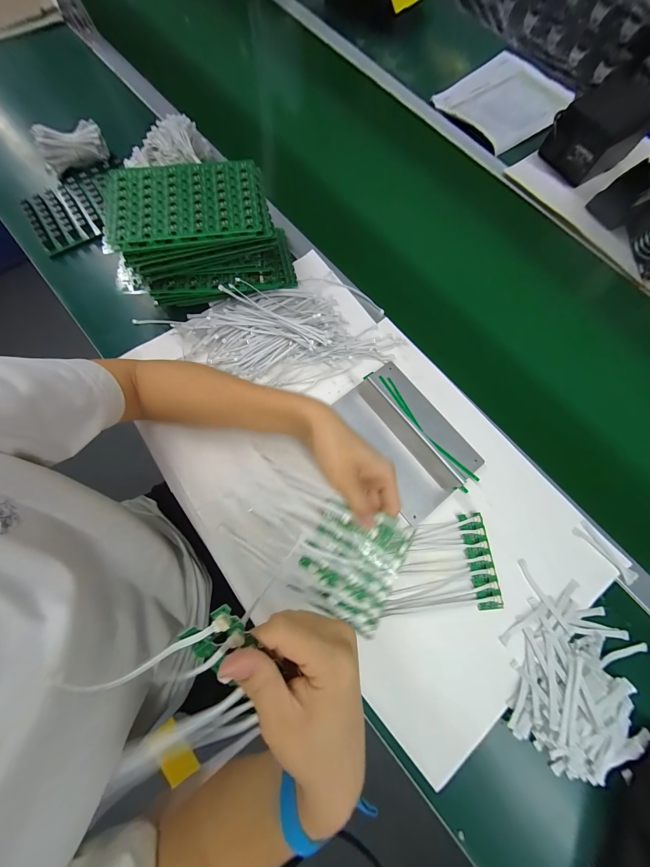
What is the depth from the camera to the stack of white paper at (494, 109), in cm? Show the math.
Edge pixels: (431, 101), (573, 95)
Real size parallel to the image plane: about 31.1 cm
Size in the image = sqrt((573 - 431)^2 + (101 - 95)^2) = 142 px
Focal length: about 270 px
Distance = focal length * real size / size in the image = 270 * 31.1 / 142 = 59.1 cm
